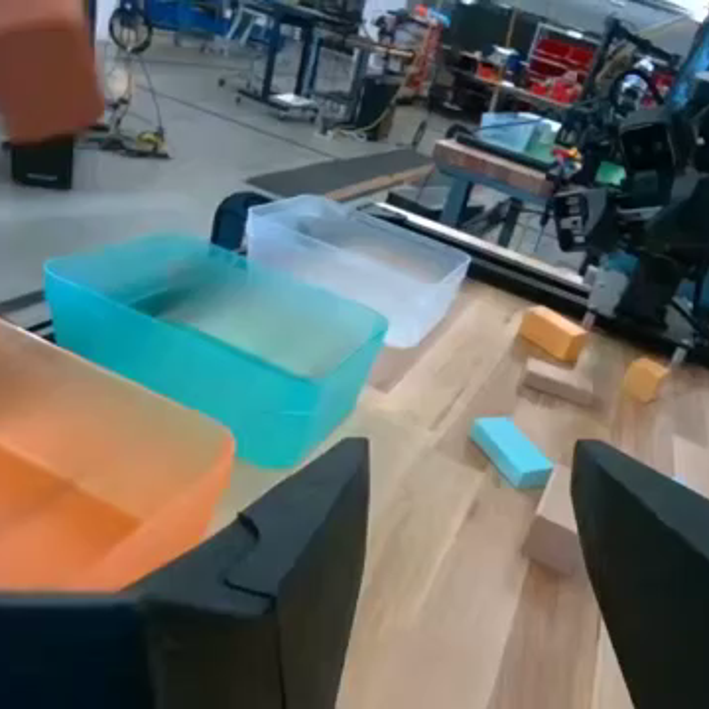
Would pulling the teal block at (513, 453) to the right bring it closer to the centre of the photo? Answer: no
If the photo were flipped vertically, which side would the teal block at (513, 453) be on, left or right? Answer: right
